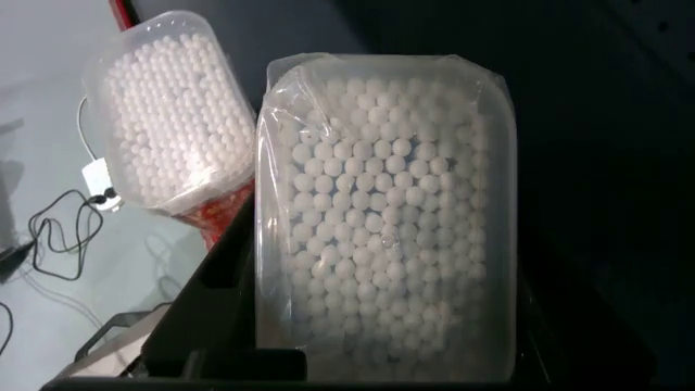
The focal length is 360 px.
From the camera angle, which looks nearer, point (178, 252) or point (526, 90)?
point (526, 90)

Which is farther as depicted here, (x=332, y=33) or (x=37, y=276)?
(x=37, y=276)

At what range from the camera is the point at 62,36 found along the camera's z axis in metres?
1.18

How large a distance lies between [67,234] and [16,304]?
0.913ft

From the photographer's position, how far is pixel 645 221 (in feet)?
0.63

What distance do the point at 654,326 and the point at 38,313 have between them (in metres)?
1.46

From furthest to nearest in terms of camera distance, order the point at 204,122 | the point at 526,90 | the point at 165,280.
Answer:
the point at 165,280 → the point at 526,90 → the point at 204,122

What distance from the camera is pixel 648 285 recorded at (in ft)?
0.60

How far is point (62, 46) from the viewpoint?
1.18 meters

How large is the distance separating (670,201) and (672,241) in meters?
0.02

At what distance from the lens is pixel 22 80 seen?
1.19 meters

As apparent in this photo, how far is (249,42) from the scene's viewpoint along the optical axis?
26.7cm

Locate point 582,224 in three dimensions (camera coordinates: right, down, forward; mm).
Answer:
(134, 17, 199)

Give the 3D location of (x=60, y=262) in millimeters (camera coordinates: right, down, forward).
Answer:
(-883, 209, 1101)

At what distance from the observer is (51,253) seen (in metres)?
1.11

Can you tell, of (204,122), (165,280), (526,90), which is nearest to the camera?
(204,122)

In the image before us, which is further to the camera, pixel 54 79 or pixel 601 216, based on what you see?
pixel 54 79

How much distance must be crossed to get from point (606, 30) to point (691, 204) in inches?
4.41

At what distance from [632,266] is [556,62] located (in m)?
0.13

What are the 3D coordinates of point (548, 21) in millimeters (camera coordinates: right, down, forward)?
(132, -112, 228)

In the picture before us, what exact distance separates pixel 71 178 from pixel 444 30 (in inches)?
49.69

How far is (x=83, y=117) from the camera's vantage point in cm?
114.0

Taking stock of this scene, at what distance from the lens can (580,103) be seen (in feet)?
0.70
